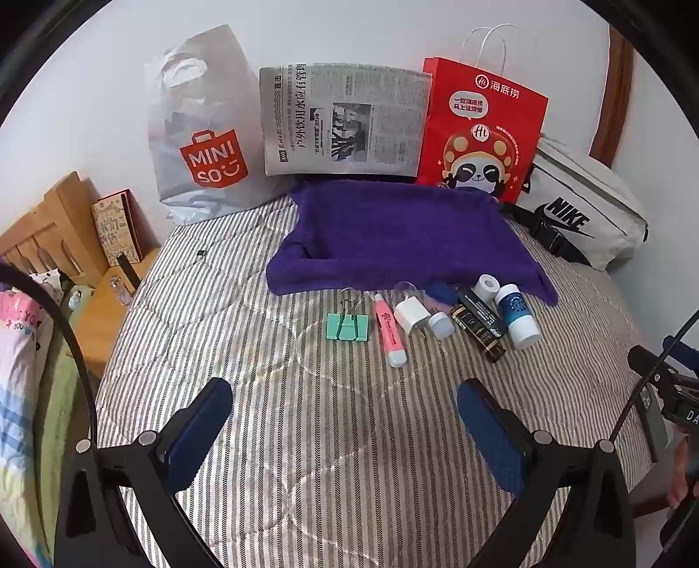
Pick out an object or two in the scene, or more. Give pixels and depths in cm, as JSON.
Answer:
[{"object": "pink highlighter", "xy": [390, 329], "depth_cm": 26.9}, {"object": "green binder clip", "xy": [347, 326], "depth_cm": 27.6}, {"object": "small white-capped bottle", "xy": [438, 323], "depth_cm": 26.7}, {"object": "red paper bag", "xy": [480, 127], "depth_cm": 34.9}, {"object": "blue-and-white bottle", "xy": [517, 315], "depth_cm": 26.3}, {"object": "white charger plug", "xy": [410, 314], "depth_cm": 26.8}]

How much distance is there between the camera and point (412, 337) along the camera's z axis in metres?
0.28

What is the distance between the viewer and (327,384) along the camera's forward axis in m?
0.24

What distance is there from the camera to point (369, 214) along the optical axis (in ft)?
1.35

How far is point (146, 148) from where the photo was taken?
0.42m

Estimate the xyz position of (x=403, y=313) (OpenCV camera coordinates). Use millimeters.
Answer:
(59, 11, 271)

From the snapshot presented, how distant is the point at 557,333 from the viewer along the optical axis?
0.28 m

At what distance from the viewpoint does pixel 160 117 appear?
0.755 feet

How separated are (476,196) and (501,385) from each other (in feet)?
1.14

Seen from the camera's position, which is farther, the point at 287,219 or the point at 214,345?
the point at 287,219

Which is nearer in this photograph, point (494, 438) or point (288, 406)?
point (494, 438)

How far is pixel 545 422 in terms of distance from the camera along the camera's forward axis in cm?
20.7

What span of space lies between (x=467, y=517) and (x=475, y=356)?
168 mm

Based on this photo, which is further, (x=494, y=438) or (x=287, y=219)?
(x=287, y=219)

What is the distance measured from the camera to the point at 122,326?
0.27 m

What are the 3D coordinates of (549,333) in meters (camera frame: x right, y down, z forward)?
(0.274, 0.041, 0.282)

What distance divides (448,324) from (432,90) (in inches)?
14.34

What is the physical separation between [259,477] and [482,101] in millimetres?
583
